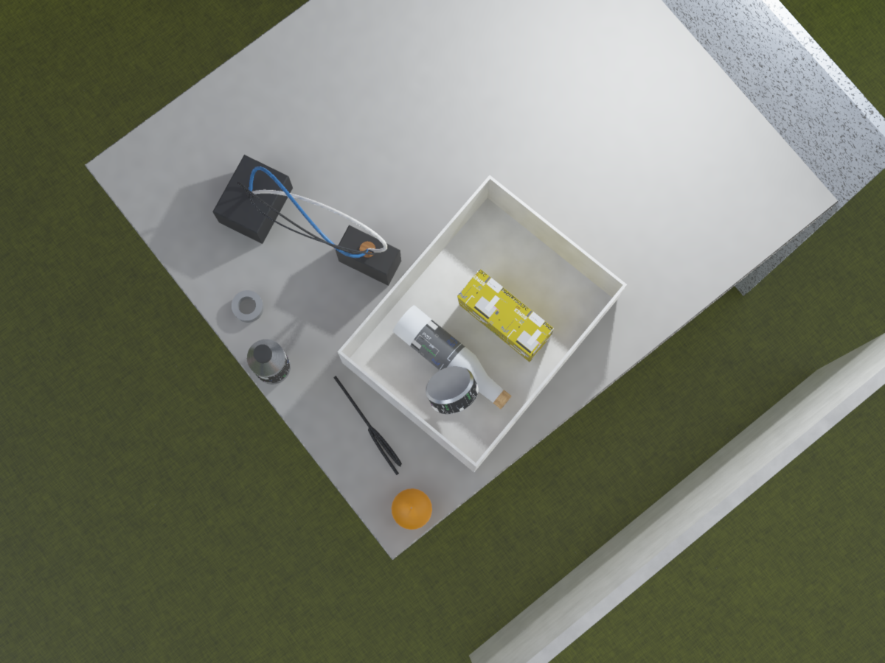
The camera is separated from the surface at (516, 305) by 2.25 m.
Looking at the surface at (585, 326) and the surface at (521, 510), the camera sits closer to the surface at (585, 326).
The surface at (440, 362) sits 2.29 m from the camera.
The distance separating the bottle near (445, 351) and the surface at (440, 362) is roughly 0.02 m.
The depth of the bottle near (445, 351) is 2.28 m.
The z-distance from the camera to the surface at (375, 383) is 2.22 m.
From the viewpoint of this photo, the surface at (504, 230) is 2.38 m away.
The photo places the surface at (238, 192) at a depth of 2.32 m.
